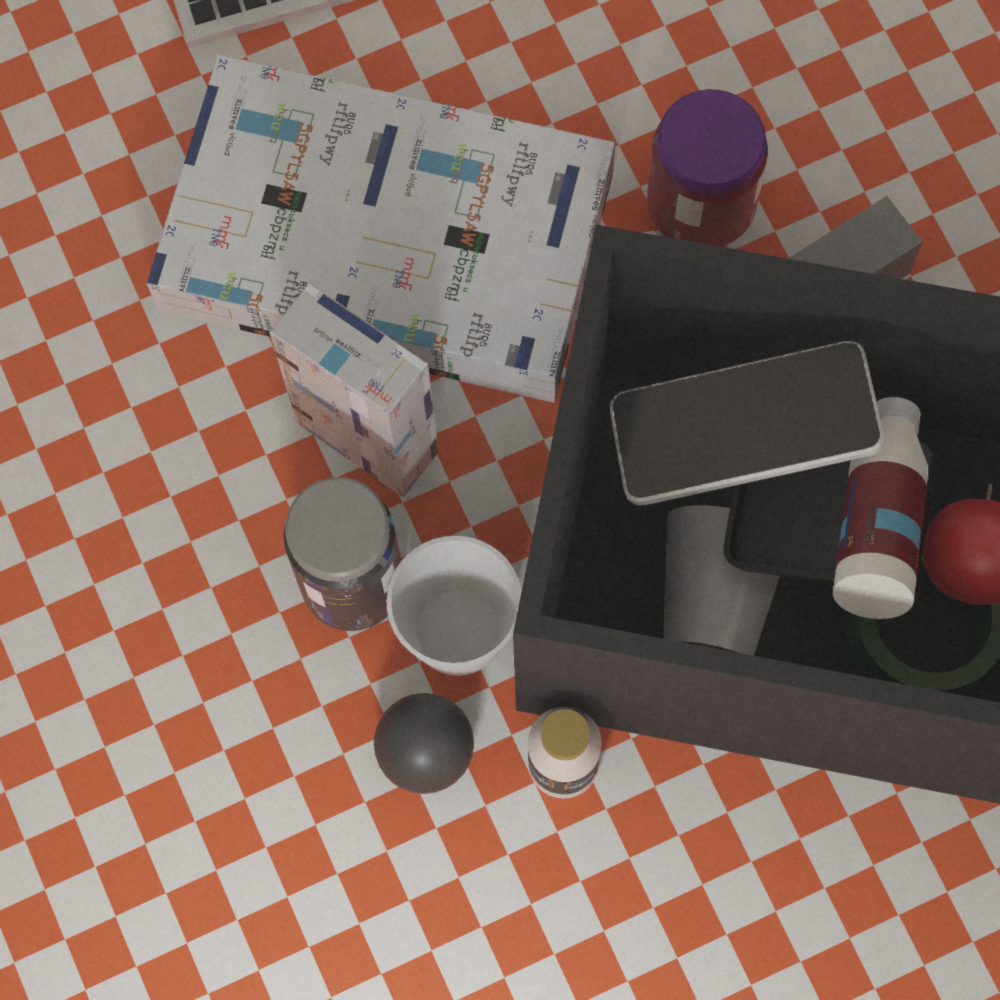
I want to know how far the phone seen at <746, 423> is from the camera. (Unit: meters)

1.48 m

What depth would a depth sensor at the camera report for the box seen at <357, 389>? (Unit: meters)

1.49 m

Give me the depth of the spot at <757, 128>. (Unit: meters)

1.61 m

Give the depth of the cup seen at <454, 603> relative to the camera. (Unit: meters)

1.63 m

depth of the bottle seen at <564, 752>
(Unit: meters)

1.50 m

Range to the spot at <241, 261>? (Unit: meters)

1.65 m

Tell me how far into the scene the spot at <116, 737> sits, measured from the camera. (Unit: meters)

1.61 m

Checking: how far is the spot at <954, 231> from my camera right now? (Unit: meters)

1.71 m

